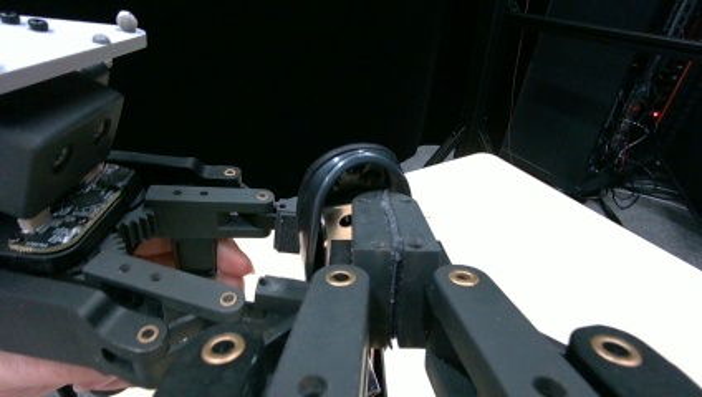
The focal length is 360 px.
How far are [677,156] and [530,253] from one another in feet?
5.221

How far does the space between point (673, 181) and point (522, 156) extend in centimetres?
60.2

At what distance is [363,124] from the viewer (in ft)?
4.453

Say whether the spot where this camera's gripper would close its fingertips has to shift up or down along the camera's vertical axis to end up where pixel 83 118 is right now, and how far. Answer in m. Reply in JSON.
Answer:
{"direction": "up", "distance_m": 0.028}

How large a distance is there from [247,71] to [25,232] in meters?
1.066

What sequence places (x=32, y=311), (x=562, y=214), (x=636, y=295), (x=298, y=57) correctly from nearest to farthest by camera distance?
(x=32, y=311) → (x=636, y=295) → (x=562, y=214) → (x=298, y=57)

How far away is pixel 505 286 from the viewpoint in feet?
1.262

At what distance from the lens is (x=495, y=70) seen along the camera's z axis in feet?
4.348

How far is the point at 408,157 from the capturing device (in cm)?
156.6

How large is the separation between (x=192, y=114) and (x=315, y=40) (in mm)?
432

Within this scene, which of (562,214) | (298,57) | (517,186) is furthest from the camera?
(298,57)

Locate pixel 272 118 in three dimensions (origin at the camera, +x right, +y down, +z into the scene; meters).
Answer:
(-0.251, -0.265, 1.170)

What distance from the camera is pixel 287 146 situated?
1.253 meters

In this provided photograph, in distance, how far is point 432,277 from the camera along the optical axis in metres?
0.087

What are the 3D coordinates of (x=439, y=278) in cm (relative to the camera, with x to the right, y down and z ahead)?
(2.1, 1.9, 8.6)

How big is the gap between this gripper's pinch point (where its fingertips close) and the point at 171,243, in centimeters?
9.4

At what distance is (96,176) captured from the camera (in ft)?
0.377

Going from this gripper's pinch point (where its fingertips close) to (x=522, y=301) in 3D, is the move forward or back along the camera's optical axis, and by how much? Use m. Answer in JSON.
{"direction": "forward", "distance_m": 0.257}

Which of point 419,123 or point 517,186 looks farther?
point 419,123

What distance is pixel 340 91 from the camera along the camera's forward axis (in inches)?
48.80

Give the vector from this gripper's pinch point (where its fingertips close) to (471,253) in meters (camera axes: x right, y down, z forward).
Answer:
(0.135, 0.057, 0.314)

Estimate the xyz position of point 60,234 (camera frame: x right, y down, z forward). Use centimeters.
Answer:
(-7.1, 0.9, 8.8)

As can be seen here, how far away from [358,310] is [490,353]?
2.6 centimetres

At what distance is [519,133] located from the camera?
1448 millimetres

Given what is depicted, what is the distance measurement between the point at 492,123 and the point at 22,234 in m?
1.549

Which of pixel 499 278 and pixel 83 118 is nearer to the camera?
pixel 83 118

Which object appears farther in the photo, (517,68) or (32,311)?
(517,68)
